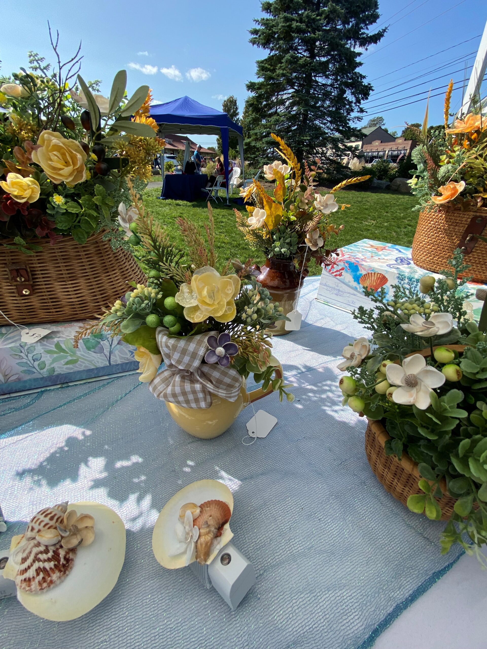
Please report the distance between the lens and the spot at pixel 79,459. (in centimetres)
45.1 cm
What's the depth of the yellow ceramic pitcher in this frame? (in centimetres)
42.8 cm
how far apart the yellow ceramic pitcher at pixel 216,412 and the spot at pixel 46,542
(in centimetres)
19.7 cm
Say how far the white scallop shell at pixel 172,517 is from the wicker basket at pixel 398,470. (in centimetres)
23.1 cm
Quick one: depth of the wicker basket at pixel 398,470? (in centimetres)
37.7 cm
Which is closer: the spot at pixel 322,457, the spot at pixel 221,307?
the spot at pixel 221,307
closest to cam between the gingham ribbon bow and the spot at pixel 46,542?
the spot at pixel 46,542
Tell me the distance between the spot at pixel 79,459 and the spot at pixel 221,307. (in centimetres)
28.0 cm
